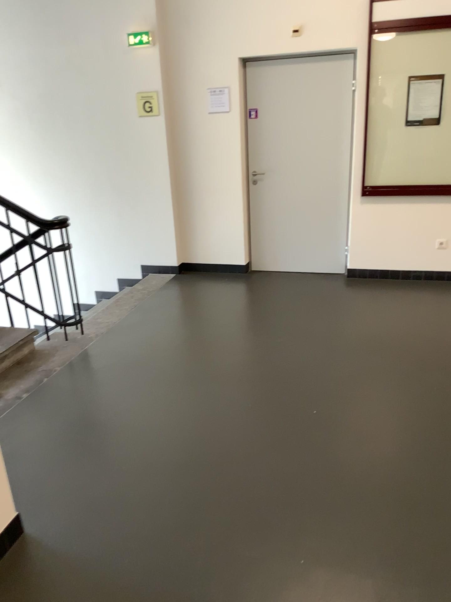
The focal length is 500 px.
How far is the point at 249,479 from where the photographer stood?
88.3 inches

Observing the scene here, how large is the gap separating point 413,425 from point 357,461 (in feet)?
1.44

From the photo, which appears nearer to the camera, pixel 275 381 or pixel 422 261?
pixel 275 381

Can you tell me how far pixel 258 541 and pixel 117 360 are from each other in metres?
1.85

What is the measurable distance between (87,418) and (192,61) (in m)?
3.65

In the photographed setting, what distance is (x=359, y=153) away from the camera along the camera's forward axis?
14.7 ft

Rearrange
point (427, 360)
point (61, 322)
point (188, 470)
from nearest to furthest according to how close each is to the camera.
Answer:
point (188, 470)
point (427, 360)
point (61, 322)

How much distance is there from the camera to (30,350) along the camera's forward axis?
3.53 meters

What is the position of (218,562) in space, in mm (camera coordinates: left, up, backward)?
(22, -984, -1830)

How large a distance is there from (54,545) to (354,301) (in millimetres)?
3067

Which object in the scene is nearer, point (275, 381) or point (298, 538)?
point (298, 538)

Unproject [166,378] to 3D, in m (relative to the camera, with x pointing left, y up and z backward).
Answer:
(0.37, -0.54, -3.18)

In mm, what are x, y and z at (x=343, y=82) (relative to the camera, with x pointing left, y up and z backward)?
(-1061, 1897, -4453)

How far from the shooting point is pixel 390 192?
14.9ft

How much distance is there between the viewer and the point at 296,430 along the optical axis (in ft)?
8.46

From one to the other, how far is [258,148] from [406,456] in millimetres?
3390

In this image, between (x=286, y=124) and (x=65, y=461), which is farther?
(x=286, y=124)

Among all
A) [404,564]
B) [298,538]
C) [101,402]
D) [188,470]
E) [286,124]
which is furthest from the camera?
[286,124]

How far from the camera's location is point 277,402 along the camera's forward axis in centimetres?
285

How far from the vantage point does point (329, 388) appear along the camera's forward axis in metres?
2.96

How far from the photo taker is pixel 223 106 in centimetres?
469

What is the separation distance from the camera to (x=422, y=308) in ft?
13.1

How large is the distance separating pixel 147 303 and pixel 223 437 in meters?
2.15
